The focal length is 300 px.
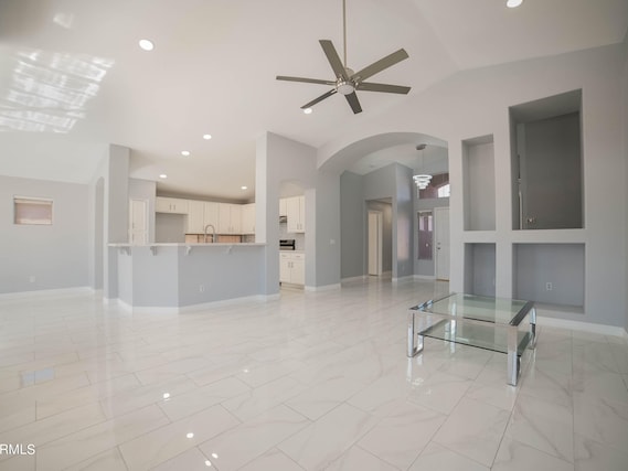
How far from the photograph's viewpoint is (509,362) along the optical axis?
2.28 m

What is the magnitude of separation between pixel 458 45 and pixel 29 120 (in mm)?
6227

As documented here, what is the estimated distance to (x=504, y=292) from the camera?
4.10 meters

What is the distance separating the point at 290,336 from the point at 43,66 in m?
4.10

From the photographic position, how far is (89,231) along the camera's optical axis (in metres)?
6.88

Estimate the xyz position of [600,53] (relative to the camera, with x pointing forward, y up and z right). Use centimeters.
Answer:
(354, 214, 336)

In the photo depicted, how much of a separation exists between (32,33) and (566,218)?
6861 mm

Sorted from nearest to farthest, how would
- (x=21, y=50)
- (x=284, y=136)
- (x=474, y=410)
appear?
1. (x=474, y=410)
2. (x=21, y=50)
3. (x=284, y=136)

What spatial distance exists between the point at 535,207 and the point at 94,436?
574cm

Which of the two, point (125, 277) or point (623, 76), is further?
point (125, 277)

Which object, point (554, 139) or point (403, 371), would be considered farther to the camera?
point (554, 139)

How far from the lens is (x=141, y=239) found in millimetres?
7249

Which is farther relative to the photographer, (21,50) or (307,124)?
(307,124)

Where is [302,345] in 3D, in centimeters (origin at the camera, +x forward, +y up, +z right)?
(309, -115, -12)

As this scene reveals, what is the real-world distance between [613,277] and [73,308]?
304 inches

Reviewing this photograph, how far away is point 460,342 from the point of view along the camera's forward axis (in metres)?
2.63

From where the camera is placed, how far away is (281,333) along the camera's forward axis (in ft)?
11.5

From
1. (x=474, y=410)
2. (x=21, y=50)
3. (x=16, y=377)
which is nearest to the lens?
(x=474, y=410)

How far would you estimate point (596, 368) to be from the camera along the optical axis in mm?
2582

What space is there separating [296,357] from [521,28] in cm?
443

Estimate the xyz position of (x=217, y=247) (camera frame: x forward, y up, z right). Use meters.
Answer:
(4.99, -0.21, -1.63)

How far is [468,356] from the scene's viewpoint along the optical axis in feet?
9.29

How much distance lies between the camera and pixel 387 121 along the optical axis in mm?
5306
